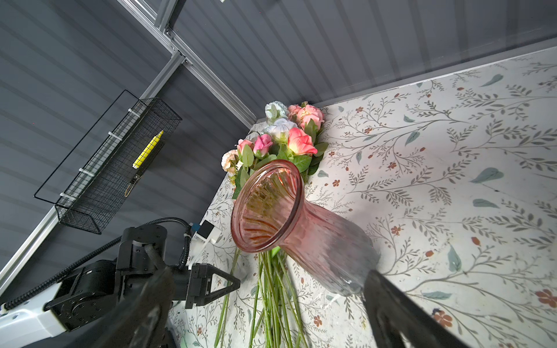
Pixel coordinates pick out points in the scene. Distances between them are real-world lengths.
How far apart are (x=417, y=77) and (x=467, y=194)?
0.272m

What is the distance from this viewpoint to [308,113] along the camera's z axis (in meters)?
0.535

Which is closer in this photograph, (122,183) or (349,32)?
(349,32)

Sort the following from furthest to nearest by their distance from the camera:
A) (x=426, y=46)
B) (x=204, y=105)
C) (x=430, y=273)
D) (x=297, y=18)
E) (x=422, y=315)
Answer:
(x=204, y=105) → (x=297, y=18) → (x=426, y=46) → (x=430, y=273) → (x=422, y=315)

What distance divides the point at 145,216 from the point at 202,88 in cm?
50.1

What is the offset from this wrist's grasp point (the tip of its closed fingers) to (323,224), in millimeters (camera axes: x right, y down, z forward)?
(64, 9, 129)

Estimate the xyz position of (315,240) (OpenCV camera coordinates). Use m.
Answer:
(0.051, 0.073, 0.215)

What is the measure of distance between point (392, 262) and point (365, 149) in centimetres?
21.3

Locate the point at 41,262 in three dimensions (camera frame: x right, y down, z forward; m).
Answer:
(-0.624, 0.241, 0.536)

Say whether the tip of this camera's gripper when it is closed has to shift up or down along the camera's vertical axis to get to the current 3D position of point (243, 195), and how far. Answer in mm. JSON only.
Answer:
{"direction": "up", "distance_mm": 21}

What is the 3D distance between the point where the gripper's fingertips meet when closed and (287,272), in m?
0.330

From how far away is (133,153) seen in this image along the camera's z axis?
2.057 ft

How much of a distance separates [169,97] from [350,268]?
2.474 ft

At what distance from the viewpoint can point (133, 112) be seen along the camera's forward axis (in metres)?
0.628

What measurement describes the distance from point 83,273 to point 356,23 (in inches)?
26.20

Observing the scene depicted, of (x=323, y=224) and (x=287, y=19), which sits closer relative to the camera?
(x=323, y=224)

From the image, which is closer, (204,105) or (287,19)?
(287,19)

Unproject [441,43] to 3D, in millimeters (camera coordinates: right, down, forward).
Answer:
(334, -227, 375)

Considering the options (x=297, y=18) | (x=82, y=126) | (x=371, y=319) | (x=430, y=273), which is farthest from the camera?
(x=82, y=126)

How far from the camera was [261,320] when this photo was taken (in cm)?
37.4

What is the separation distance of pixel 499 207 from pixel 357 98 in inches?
13.64

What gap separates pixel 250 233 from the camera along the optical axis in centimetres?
21.2

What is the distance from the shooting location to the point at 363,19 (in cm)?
40.0

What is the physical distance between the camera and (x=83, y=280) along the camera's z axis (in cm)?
30.1

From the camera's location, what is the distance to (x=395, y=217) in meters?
0.309

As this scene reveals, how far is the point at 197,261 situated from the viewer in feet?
2.043

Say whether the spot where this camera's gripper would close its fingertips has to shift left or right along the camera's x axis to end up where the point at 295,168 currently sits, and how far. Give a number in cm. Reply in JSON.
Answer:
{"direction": "right", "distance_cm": 2.7}
